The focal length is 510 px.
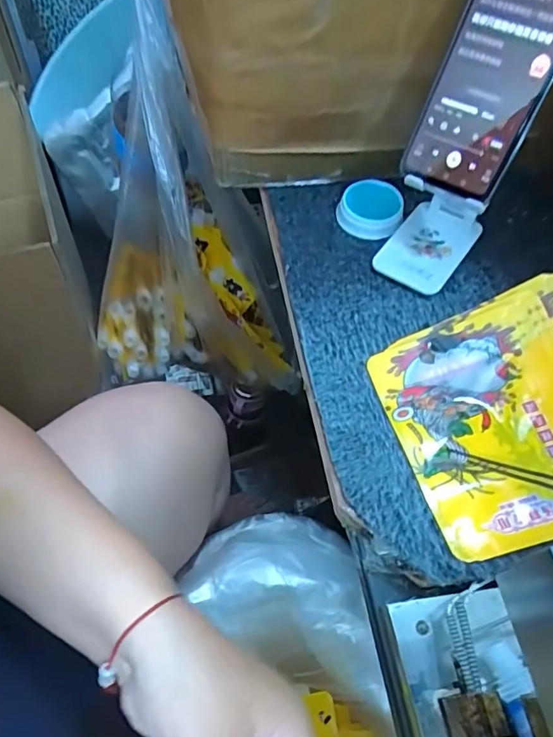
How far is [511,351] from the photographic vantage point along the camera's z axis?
1.362 feet

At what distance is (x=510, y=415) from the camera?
396mm

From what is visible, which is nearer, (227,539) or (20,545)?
(20,545)

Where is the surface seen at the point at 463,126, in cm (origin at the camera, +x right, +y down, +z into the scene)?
(13.5, -17.1, 41.4)

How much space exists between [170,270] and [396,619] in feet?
2.034

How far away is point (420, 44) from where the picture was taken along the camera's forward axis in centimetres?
44.3

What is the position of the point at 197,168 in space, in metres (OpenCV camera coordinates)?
(-0.115, -0.280, 0.781)

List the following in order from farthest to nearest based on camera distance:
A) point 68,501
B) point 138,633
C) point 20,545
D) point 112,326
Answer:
1. point 112,326
2. point 68,501
3. point 20,545
4. point 138,633

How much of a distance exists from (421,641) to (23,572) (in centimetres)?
24.8

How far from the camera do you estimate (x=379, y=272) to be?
1.579 ft

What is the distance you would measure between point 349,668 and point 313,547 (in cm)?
11.6

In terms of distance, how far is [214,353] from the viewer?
2.830 feet

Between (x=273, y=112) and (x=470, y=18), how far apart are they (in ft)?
0.518

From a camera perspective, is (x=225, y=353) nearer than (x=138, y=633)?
No

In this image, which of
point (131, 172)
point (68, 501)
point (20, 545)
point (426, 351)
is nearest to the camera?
point (20, 545)

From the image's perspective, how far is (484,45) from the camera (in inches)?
15.61

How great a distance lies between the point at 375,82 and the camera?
1.528 ft

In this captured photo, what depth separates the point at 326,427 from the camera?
1.297 ft

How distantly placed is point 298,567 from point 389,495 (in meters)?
0.148

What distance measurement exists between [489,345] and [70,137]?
905 mm

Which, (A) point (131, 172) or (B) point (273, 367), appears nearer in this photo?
(A) point (131, 172)

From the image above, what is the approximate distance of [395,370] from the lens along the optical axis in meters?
0.419

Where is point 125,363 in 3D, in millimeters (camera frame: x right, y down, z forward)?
(-240, -5, 813)
